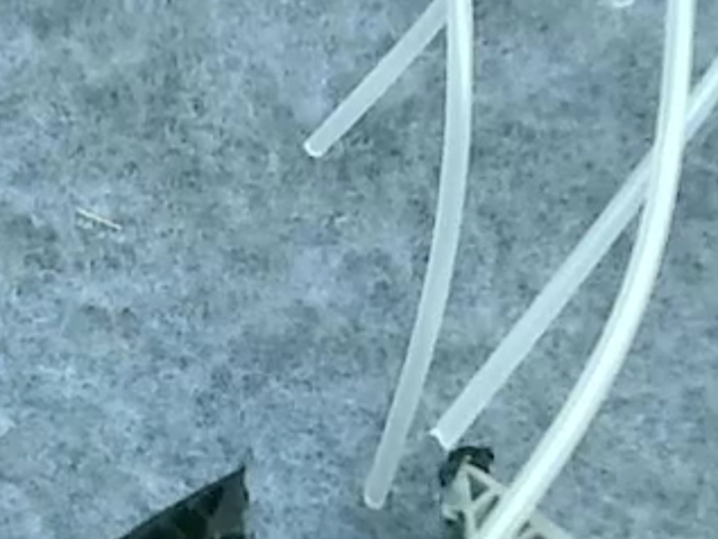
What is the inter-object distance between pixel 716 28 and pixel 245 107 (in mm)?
60

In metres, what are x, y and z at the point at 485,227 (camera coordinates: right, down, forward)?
(0.016, -0.005, 0.134)

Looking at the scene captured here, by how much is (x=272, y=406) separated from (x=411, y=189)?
0.110ft

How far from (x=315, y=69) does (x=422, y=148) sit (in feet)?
0.058

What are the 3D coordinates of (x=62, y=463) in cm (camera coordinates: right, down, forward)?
(-4.0, 2.6, 13.3)

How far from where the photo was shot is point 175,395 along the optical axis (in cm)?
13.3

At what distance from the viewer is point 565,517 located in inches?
5.07

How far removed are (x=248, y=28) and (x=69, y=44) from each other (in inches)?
0.97

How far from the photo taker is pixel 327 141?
0.448ft

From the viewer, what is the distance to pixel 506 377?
131mm

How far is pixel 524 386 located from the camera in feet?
0.430

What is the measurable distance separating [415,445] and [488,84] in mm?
47

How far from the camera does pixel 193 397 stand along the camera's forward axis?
13.3 centimetres

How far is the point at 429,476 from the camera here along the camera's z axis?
13.0cm

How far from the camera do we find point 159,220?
13.6 cm

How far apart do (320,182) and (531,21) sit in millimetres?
34

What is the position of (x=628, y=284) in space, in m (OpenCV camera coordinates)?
(0.034, 0.002, 0.132)

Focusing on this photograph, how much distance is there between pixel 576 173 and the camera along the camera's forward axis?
0.441 feet
